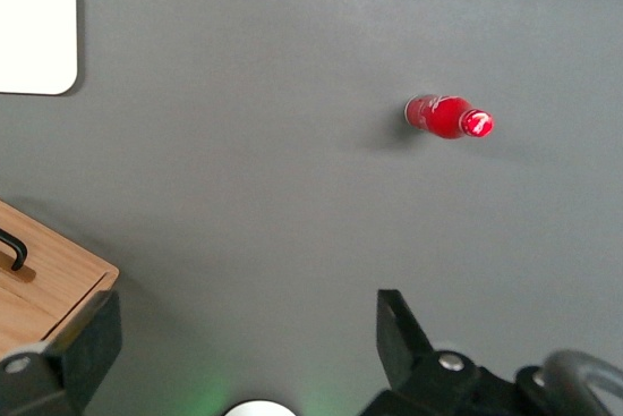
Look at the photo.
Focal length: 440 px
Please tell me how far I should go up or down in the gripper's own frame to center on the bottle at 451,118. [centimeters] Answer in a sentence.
The up/down move of the end effector in its own frame that lines it up with the bottle at 451,118 is 4.4 centimeters up.
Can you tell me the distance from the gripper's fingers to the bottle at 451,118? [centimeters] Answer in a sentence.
The straight-line distance between the gripper tips and the bottle at 451,118 is 39.2 centimeters.
